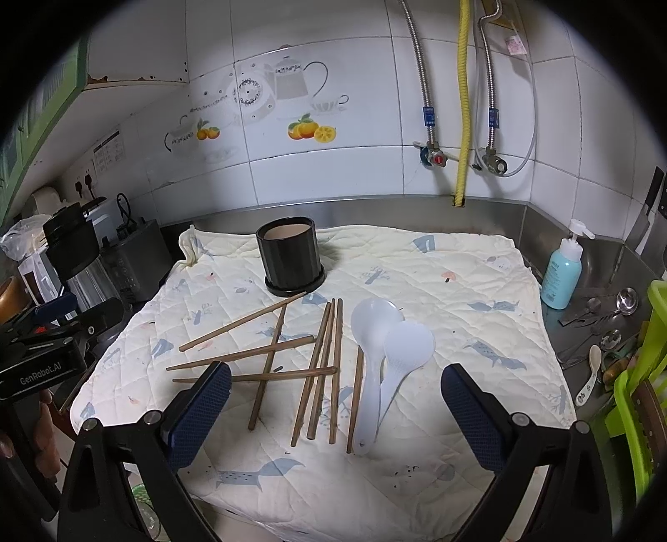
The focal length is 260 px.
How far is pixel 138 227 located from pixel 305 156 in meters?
0.430

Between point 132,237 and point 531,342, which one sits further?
point 132,237

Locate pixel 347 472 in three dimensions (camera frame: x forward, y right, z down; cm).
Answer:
(19.8, 1.2, 17.6)

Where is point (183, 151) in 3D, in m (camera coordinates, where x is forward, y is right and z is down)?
(0.485, -0.376, -0.338)

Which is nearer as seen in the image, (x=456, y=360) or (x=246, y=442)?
(x=246, y=442)

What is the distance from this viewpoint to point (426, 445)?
0.683ft

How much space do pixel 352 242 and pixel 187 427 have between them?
0.505 metres

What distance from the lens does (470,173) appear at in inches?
18.14

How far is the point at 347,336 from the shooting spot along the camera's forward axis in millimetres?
354

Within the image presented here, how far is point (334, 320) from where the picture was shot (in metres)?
0.384

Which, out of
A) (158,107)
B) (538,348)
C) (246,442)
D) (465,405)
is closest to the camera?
(465,405)

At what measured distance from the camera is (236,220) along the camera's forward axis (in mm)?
561

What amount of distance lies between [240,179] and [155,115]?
1.063 ft

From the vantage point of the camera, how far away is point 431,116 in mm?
377

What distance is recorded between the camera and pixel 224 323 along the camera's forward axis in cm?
40.3

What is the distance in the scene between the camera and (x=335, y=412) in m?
0.257

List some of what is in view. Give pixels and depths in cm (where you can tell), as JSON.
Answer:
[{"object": "small ceramic spoon", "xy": [590, 375]}, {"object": "black holder", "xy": [290, 257], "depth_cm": 40.7}, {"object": "metal spoons", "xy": [621, 307]}, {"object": "wooden chopsticks", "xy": [267, 350], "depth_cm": 34.4}, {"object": "quilted cloth", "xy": [459, 292], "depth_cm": 39.9}, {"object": "blue soap bottle", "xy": [561, 275]}]

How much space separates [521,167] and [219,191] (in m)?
0.690
